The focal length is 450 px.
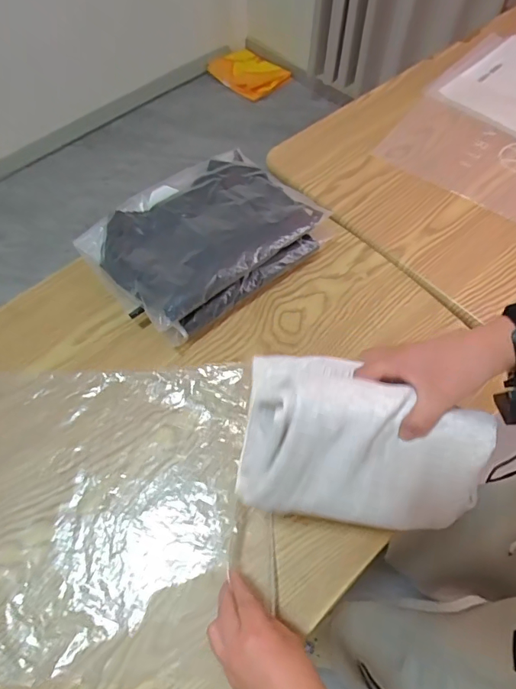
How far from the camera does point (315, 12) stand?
1.78 metres

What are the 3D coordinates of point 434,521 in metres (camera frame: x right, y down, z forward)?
(0.164, 0.164, 0.414)

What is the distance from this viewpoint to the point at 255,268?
0.62 meters

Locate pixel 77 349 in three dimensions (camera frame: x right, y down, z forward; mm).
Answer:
(-258, 7, 637)

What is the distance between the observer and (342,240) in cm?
72.7

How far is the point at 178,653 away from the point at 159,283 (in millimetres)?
418

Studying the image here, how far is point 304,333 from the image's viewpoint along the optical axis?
0.64 metres

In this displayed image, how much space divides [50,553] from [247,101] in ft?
6.83

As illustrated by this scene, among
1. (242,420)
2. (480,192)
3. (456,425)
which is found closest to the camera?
(456,425)

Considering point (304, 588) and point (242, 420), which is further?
point (242, 420)

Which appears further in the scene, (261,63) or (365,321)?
(261,63)

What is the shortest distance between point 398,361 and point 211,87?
2153 mm

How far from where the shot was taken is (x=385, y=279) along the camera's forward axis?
0.69m

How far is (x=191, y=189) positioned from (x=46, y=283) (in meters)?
0.26

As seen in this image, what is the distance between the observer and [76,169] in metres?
1.94

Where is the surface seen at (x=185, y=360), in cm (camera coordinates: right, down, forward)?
(-10.2, 2.3, 62.3)

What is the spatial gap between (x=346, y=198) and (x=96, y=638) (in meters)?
0.71

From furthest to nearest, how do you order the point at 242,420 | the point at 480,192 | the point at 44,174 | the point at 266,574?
the point at 44,174 > the point at 480,192 > the point at 242,420 > the point at 266,574

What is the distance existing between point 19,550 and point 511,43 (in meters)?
1.31

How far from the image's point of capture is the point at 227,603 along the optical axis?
0.43 m

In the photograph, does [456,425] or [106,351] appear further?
[106,351]

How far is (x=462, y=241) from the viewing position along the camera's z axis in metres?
0.72

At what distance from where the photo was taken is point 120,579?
49.0 centimetres
